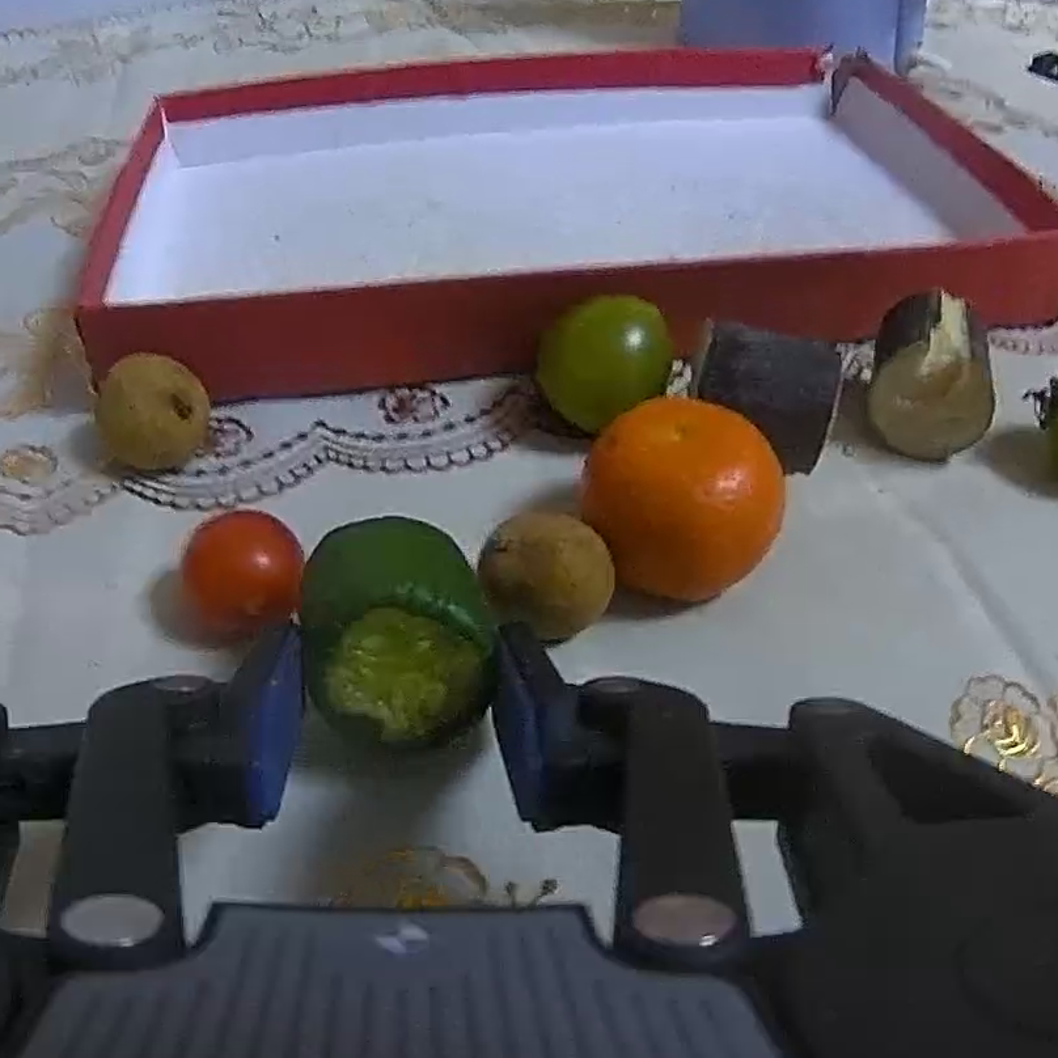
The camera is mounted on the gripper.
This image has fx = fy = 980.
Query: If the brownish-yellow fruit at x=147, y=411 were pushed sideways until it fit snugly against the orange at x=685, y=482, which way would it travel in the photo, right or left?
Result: right
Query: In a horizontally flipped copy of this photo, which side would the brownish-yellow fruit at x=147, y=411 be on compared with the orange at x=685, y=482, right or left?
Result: right
